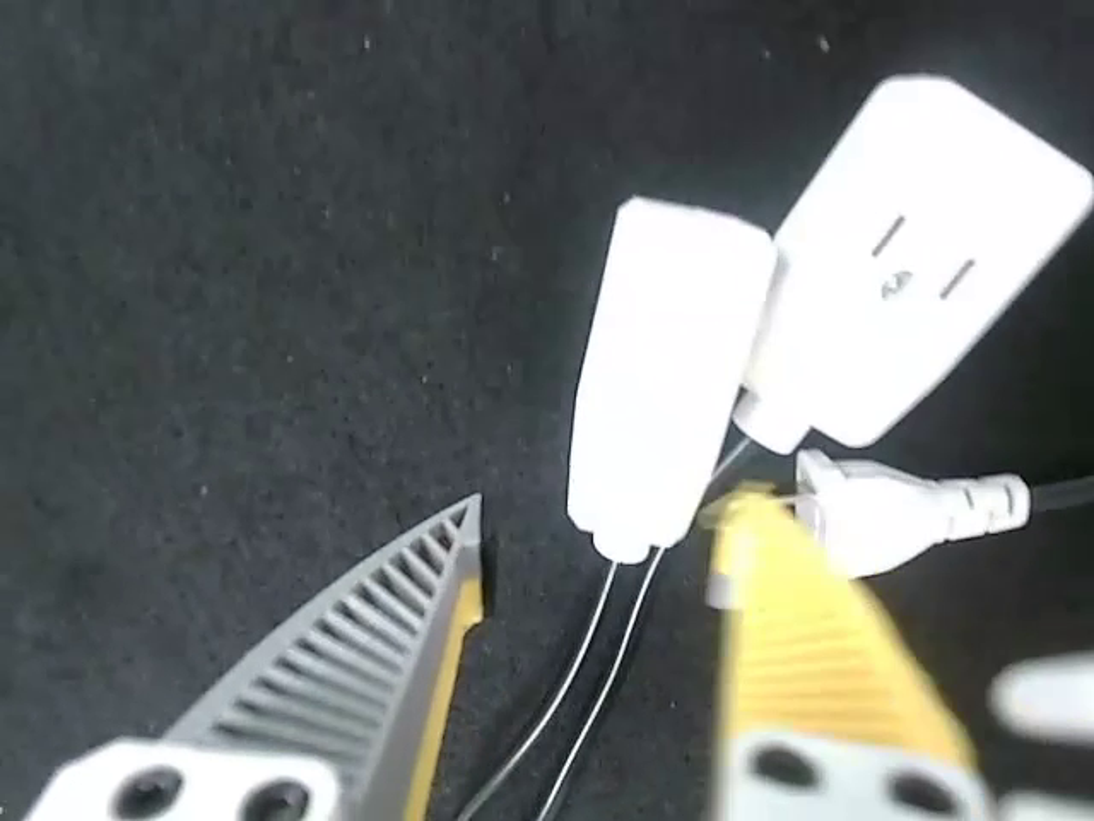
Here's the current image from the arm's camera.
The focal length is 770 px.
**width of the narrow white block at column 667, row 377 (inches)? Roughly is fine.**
1

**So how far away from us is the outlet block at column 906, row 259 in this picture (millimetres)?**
111

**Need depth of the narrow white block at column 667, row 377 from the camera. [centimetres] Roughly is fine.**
11

